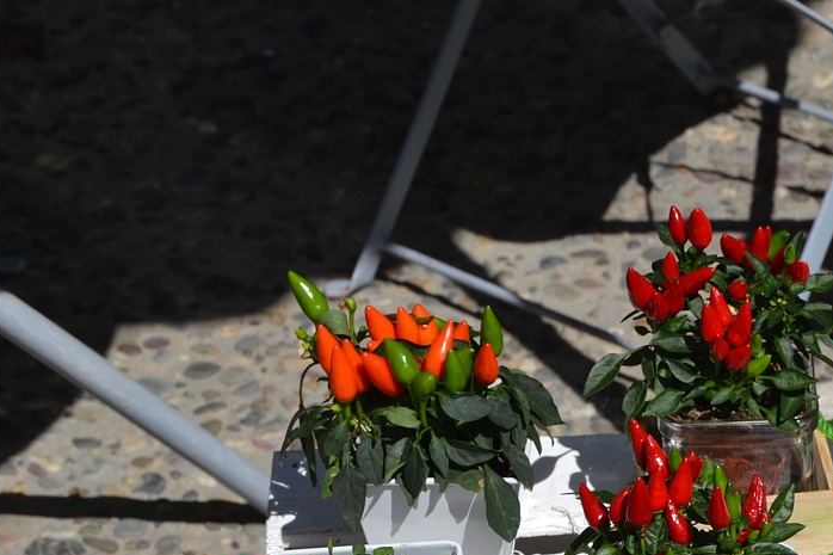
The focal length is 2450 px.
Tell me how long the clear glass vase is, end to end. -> about 10 centimetres
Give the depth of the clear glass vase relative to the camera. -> about 149 centimetres
